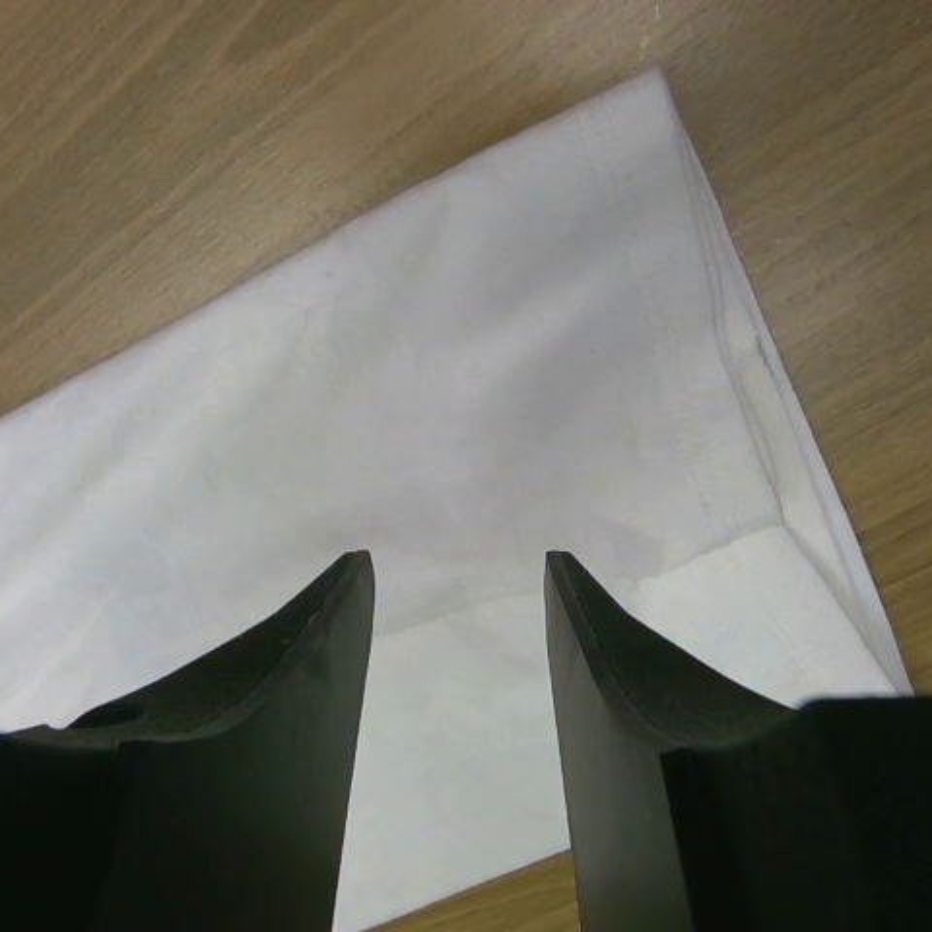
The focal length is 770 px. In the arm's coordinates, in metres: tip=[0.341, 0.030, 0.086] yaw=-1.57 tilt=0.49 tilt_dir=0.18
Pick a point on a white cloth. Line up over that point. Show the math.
White cloth: at (517, 367)
Spot straight below the gripper: (487, 445)
Error right in the image ≈ 0.008 m
Error up in the image ≈ 0.023 m
Image right, in the arm's axes = (cos(yaw), sin(yaw)) = (cos(-1.57), sin(-1.57)) = (0.001, -1.000)
Image up, in the arm's axes = (-sin(yaw), cos(yaw)) = (1.000, 0.001)
Move = error right · image right + error up · image up = 0.008 · (0.001, -1.000) + 0.023 · (1.000, 0.001) = (0.023, -0.008) m
Goal = tip + move = (0.341, 0.030) + (0.023, -0.008) = (0.364, 0.022) m
Length of the move = √(0.023² + (-0.008)²) = 0.024 m
Lined up before the move (within 0.02 m)? 0.024 ≥ 0.02, so no
